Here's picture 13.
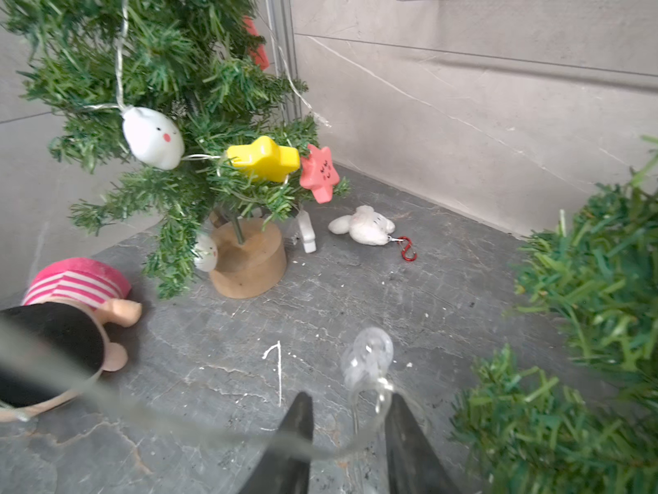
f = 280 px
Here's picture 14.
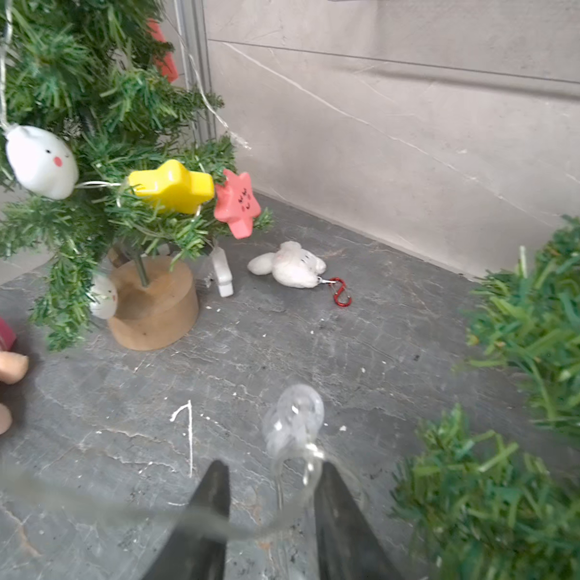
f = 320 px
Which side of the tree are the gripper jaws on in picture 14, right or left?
Right
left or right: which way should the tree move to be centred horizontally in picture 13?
Right
